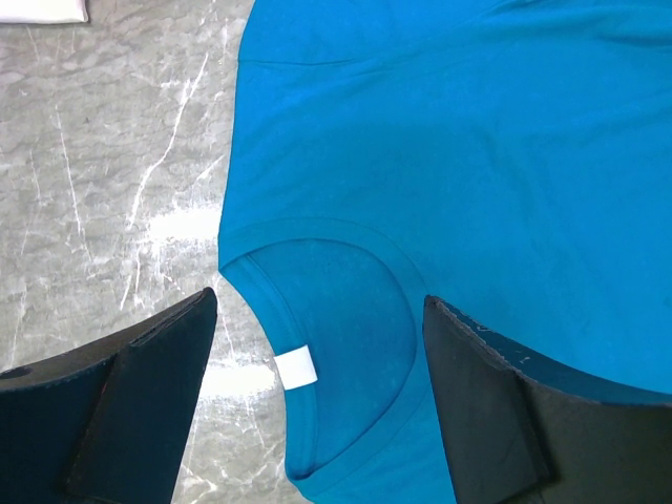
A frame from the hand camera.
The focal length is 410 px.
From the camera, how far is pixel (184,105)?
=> It's 28.3 centimeters away.
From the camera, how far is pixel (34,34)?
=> It's 27.7 centimeters away.
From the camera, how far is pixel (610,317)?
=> It's 29.7 centimeters away.
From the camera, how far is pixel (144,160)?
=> It's 28.1 centimeters away.
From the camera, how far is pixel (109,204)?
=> It's 28.0 centimeters away.
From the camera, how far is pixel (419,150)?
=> It's 29.0 centimeters away.
